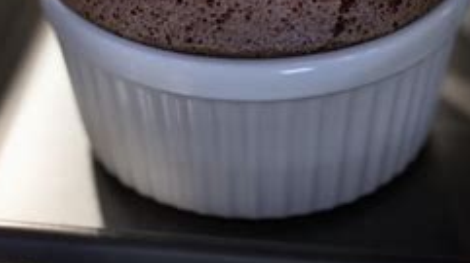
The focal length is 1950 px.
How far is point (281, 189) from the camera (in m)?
0.418
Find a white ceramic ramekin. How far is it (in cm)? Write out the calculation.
Location: (256, 112)
Edges: (80, 112), (431, 112)
Span in the image = 431 − 80 = 351 px
Physical span ≈ 7.4 cm
Distance from the camera = focal length × physical span ÷ span in the image = 1950 × 7.4 ÷ 351 = 41.1 cm
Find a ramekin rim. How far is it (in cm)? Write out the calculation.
Location: (270, 63)
Edges: (51, 4), (457, 24)
Span in the image = √((457 − 51)² + (24 − 4)²) = 406 px
Physical span ≈ 8.5 cm
Distance from the camera = focal length × physical span ÷ span in the image = 1950 × 8.5 ÷ 406 = 40.8 cm
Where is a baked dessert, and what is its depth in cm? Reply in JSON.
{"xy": [254, 0], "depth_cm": 39.2}
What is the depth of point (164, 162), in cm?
41.8
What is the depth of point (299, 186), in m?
0.418
